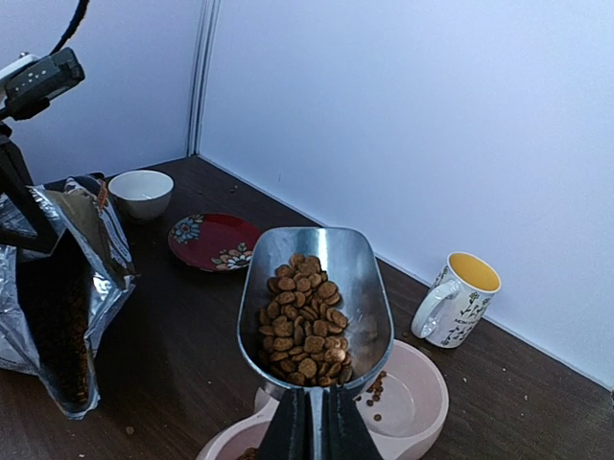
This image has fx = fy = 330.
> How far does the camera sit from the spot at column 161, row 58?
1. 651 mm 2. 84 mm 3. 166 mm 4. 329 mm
1.
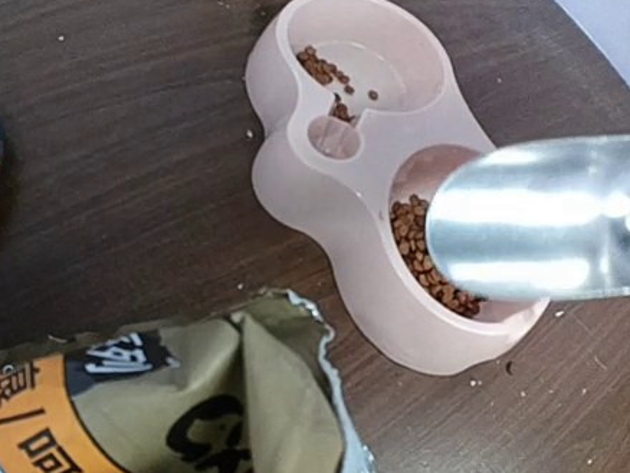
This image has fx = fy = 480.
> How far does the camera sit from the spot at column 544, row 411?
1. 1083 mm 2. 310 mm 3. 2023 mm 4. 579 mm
2.
